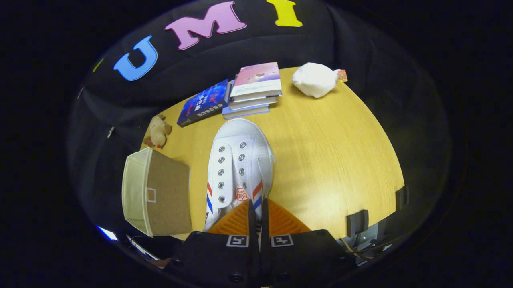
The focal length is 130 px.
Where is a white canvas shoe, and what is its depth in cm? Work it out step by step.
Position in the image: (241, 160)
Edge pixels: (207, 173), (272, 178)
Apparent size = √((272 - 207)² + (178 - 173)²) = 65 px
True size ≈ 7.9 cm
Depth = focal length × true size / apparent size = 130 × 7.9 / 65 = 15.8 cm
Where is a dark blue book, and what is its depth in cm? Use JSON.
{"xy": [203, 106], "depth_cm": 44.5}
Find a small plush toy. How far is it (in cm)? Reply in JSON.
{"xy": [159, 128], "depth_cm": 50.3}
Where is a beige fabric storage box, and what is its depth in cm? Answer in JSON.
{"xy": [155, 175], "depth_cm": 24.5}
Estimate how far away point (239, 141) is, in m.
0.172
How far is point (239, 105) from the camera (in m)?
0.410
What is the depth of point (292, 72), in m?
0.541
